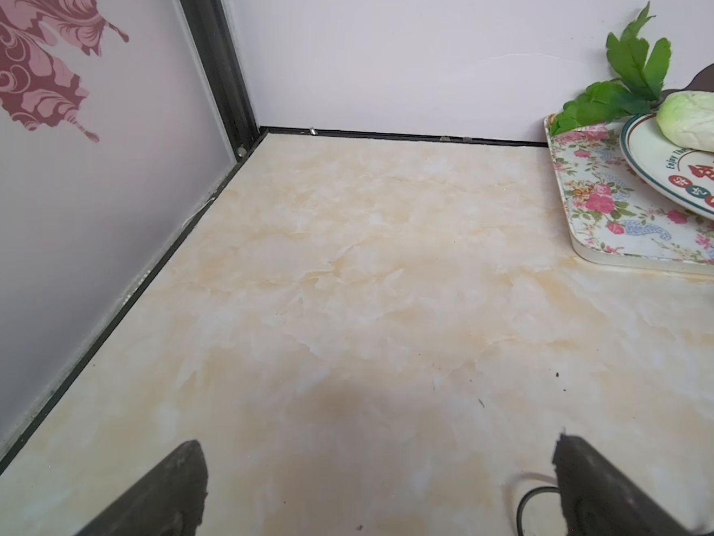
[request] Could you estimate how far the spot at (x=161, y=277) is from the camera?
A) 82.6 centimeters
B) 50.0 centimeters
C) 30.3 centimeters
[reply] C
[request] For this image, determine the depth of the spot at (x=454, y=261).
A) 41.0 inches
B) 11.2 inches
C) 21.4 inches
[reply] B
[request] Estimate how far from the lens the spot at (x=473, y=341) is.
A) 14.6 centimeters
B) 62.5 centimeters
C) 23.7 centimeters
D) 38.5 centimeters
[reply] C
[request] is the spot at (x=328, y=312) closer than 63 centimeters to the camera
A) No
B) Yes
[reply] B
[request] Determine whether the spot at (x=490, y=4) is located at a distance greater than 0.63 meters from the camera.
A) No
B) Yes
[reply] A
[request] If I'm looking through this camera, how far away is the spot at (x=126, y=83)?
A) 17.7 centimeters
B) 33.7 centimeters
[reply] B
